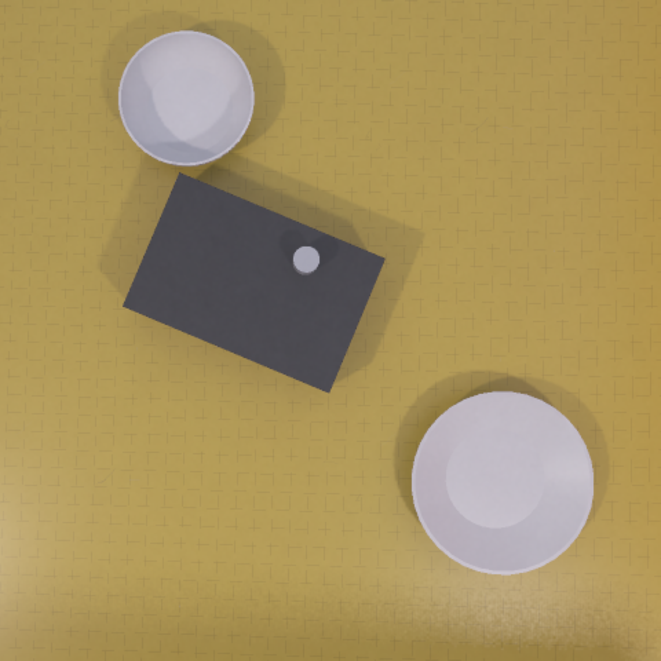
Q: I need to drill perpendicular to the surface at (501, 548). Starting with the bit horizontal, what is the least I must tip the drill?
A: 58°
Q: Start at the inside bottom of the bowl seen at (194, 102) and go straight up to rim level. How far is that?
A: 27 mm
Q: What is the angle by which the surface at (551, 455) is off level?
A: 28°
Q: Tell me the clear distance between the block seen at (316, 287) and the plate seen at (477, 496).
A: 90 mm
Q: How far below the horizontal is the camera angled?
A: 84°
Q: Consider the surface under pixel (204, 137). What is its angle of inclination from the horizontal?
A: 0°
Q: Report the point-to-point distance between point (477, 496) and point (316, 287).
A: 233 mm
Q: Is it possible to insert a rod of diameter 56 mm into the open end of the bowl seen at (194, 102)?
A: Yes
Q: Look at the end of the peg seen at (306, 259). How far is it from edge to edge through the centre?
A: 21 mm
